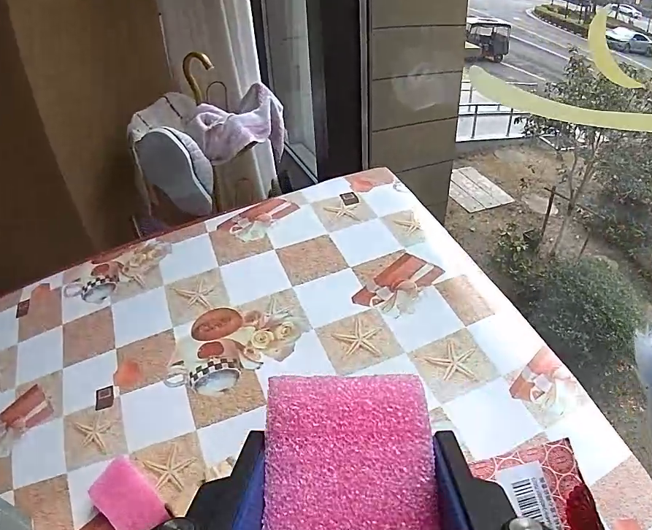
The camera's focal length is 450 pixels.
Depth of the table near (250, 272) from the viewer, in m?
It's 0.489 m away.
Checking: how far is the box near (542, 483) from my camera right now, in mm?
155 mm.
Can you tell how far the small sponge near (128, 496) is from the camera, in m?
About 0.283 m from the camera.
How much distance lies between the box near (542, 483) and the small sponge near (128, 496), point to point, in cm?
Straight line: 28.7 cm.
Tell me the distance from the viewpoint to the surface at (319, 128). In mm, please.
It's 911 mm away.
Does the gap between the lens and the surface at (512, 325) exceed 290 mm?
Yes.
